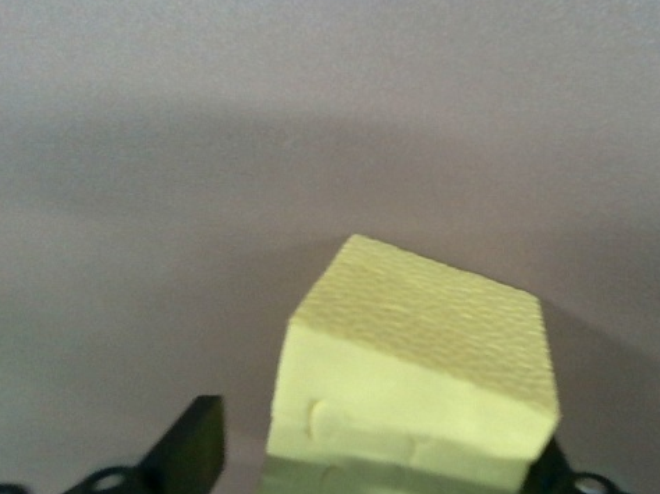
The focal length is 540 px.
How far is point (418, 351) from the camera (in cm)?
11.5
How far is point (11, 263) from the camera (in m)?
0.183
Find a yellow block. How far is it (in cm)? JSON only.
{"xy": [417, 400], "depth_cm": 11.2}
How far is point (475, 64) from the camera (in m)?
0.147
